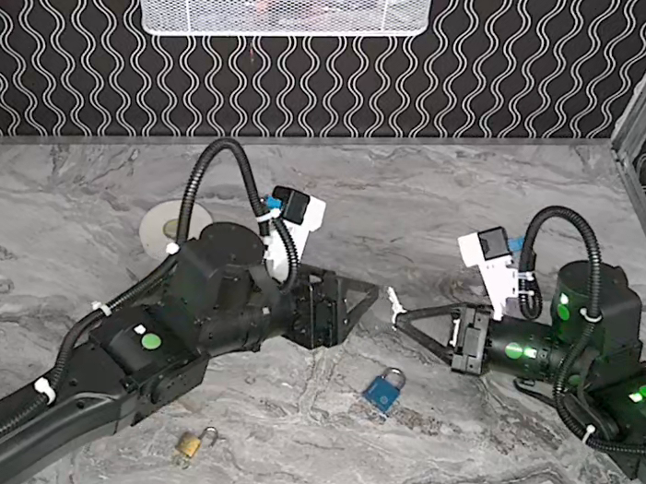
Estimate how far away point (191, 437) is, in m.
0.889
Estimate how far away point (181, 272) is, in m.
0.560
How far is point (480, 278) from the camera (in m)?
0.680
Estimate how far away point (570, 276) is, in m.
0.613
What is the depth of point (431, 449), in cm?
88.6
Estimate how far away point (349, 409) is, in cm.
91.7
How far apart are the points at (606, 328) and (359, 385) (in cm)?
41.7
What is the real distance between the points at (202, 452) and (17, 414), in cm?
45.3
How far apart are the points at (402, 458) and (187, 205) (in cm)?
51.9
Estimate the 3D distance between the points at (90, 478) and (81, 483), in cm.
1.2
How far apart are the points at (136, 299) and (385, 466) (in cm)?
41.3
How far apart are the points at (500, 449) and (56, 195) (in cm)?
77.8
